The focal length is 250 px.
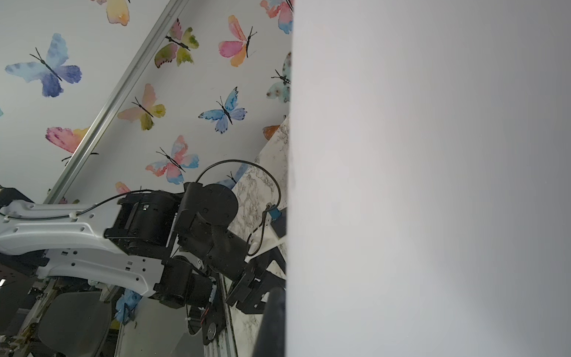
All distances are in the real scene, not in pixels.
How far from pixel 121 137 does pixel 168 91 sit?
183mm

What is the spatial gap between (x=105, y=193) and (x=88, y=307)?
3.860 ft

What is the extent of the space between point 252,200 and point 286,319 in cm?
61.1

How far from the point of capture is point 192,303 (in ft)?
1.931

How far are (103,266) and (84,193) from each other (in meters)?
0.367

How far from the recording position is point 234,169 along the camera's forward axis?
854mm

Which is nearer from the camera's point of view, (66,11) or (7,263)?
(7,263)

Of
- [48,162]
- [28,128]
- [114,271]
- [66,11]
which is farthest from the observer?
[48,162]

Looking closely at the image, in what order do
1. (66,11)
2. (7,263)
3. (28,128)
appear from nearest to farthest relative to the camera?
1. (7,263)
2. (66,11)
3. (28,128)

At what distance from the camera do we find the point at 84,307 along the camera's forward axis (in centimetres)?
148.3

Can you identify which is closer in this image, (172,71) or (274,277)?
(274,277)

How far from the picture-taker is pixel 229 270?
362 millimetres

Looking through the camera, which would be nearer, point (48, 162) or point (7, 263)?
point (7, 263)

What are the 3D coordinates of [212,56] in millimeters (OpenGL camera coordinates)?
(-202, 316, -666)

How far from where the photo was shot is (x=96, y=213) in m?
0.343

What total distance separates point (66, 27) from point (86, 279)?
522 millimetres

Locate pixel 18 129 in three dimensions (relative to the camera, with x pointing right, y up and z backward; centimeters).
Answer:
(-65.6, 11.4, -58.7)

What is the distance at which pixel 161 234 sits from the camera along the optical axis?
34.2cm

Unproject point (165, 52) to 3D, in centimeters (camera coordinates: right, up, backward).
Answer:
(-31.5, 30.8, -62.4)

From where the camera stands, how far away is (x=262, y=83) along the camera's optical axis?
2.445ft

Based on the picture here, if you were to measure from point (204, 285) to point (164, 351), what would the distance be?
239 millimetres

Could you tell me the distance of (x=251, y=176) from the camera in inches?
29.44

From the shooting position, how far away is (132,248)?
32.9cm
